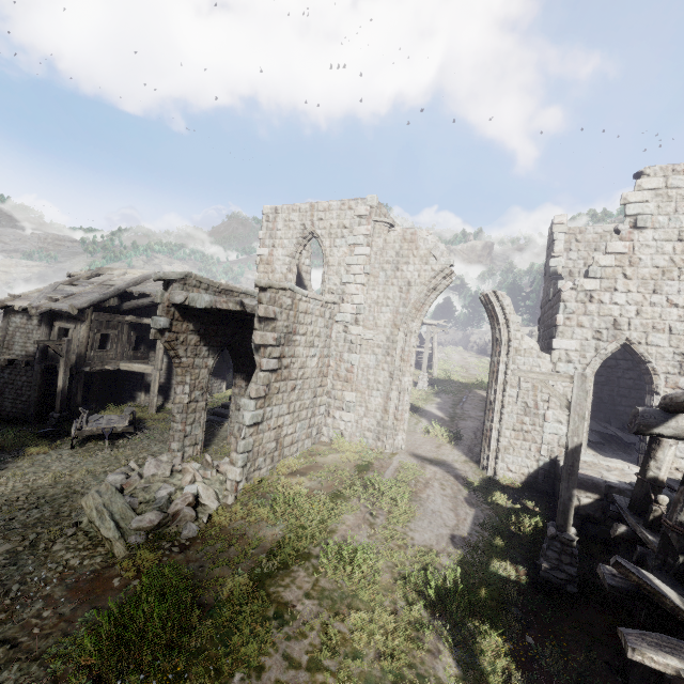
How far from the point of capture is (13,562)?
7391 millimetres

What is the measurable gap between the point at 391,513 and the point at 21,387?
791 inches

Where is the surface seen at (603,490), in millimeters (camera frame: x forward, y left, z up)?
(9320, -7121, -4034)

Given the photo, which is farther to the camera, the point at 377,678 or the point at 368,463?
the point at 368,463

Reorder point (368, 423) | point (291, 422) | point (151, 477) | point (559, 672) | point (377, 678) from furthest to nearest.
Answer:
point (368, 423) > point (291, 422) > point (151, 477) > point (559, 672) > point (377, 678)

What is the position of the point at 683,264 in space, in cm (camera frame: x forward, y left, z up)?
(1061, -1059, 240)

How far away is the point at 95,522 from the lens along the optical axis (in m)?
7.88

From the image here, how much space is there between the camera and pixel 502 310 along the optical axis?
12.5 meters

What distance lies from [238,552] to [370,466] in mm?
5826

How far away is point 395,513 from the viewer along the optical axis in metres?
9.77

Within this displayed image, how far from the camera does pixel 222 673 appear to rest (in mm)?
5324

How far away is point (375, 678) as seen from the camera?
5.41m

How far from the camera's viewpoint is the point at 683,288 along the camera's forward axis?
10586 mm

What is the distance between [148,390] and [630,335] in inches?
973

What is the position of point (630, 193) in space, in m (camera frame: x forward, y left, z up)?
(11.19, -9.42, 4.84)

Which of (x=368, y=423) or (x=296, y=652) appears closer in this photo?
(x=296, y=652)

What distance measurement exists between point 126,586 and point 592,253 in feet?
68.3

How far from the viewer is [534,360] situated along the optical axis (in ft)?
40.0

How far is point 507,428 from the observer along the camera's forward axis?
12477 millimetres

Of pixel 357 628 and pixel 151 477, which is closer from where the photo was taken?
pixel 357 628

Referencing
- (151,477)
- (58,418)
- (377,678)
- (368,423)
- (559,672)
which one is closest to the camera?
(377,678)

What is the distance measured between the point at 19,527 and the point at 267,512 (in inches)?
239

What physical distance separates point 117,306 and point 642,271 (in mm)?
24535
